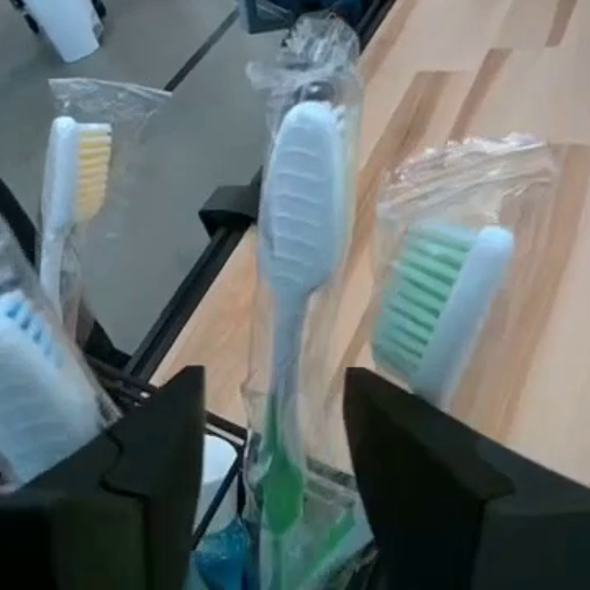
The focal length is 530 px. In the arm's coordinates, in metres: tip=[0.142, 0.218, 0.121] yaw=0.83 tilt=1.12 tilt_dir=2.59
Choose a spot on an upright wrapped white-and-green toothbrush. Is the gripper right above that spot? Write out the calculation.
Upright wrapped white-and-green toothbrush: at (302, 215)
Where the gripper would land: (377, 567)
Error right in the image ≈ 0.014 m (measured parallel to the ground, though from here the point appears left of the landing spot)
Error up in the image ≈ 0.016 m
Image right, in the arm's axes = (cos(yaw), sin(yaw)) = (cos(0.83), sin(0.83)) = (0.675, 0.738)
Image up, in the arm's axes = (-sin(yaw), cos(yaw)) = (-0.738, 0.675)
Move = error right × image right + error up × image up = 0.014 × (0.675, 0.738) + 0.016 × (-0.738, 0.675) = (-0.002, 0.021) m
Goal = tip + move = (0.142, 0.218) + (-0.002, 0.021) = (0.140, 0.239) m
Distance to move = √((-0.002)² + 0.021²) = 0.021 m
Lined up (within 0.02 m)? 0.021 ≥ 0.02, so no
